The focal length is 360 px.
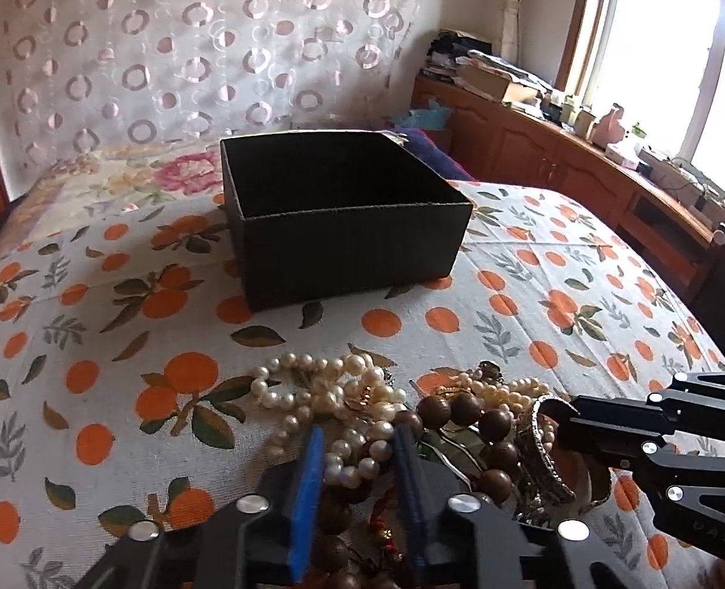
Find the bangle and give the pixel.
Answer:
[546, 450]

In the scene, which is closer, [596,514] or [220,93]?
[596,514]

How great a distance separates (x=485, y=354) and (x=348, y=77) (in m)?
2.11

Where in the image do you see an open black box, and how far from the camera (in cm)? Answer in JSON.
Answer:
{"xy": [341, 221], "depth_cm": 16.9}

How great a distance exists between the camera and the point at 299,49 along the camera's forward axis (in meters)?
1.64

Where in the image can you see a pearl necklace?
(323, 391)

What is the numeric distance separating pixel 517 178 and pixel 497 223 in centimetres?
141.8

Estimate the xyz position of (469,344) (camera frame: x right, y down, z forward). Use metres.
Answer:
(0.059, 0.027, 0.193)

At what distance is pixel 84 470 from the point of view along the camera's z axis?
0.350 feet

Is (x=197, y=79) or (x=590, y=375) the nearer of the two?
(x=590, y=375)

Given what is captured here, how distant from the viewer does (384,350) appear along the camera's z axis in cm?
18.2

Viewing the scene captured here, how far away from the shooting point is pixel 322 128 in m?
2.01

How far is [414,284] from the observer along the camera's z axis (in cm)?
22.5

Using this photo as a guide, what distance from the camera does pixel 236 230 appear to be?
186mm

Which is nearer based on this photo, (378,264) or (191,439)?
(191,439)

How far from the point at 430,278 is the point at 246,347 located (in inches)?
4.69

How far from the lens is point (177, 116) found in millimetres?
1602

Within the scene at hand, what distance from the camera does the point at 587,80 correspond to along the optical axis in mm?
1469

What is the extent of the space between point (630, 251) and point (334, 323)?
389mm

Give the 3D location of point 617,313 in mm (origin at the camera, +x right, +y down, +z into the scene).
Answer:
(211, 8, 247)
